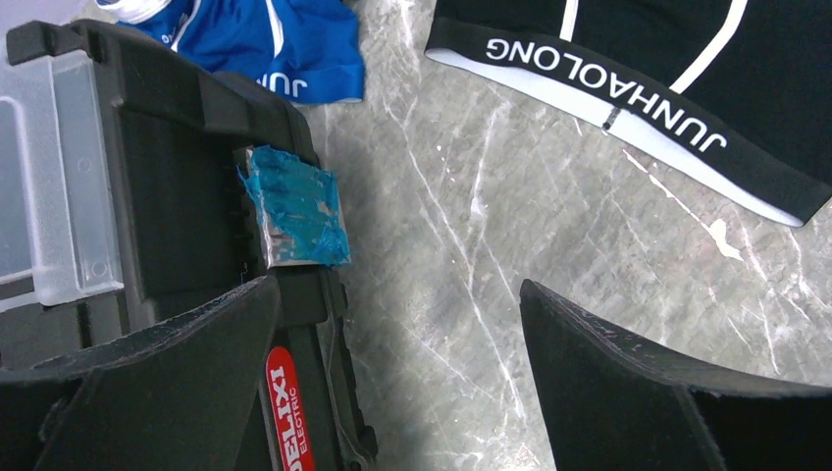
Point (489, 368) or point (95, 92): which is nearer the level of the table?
point (489, 368)
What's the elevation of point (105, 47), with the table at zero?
about 20.5 cm
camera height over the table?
about 34.6 cm
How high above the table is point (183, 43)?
about 3.4 cm
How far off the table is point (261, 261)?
about 14.1 cm
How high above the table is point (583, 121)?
about 0.0 cm
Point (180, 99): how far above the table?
about 18.1 cm
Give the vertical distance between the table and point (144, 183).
about 19.8 cm
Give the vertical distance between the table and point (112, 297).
about 20.6 cm
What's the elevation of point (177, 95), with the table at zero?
about 18.2 cm
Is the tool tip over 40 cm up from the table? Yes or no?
no
